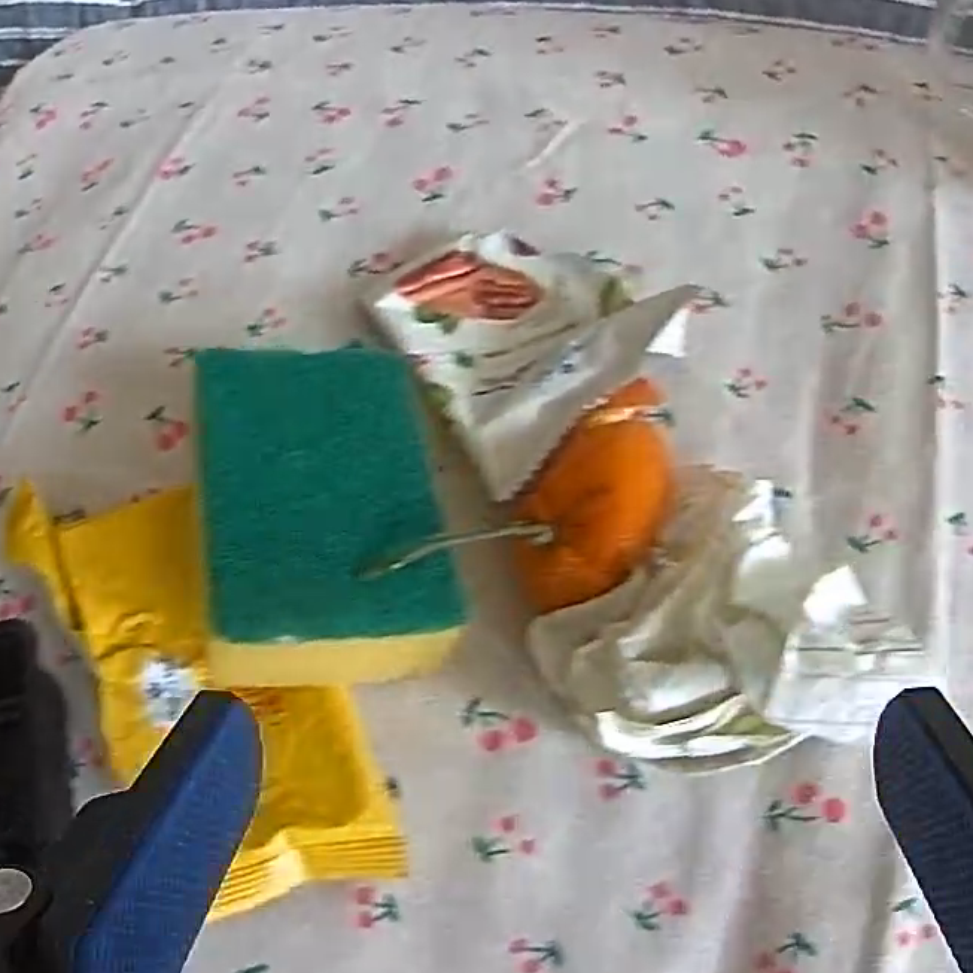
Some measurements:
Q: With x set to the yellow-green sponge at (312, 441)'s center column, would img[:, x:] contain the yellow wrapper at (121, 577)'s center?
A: No
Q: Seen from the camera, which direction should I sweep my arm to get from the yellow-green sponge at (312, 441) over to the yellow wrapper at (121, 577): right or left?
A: Left
